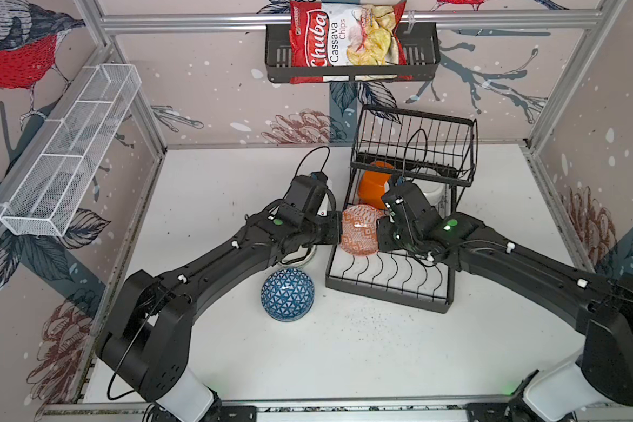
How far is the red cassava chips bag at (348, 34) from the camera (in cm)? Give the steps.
Real size ≈ 14.3 cm
Opposite edges: (348, 1), (348, 68)
Size in the image = 68 - 1 = 67 px
Focal length ≈ 390 px
Depth = focal length × real size / size in the image = 390 × 14.3 / 67 = 83.2 cm
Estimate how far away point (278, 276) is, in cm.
88.0
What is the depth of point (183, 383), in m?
0.552
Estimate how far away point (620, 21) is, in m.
0.925
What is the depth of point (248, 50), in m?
1.031
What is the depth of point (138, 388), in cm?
43.9
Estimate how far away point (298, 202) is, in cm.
67.2
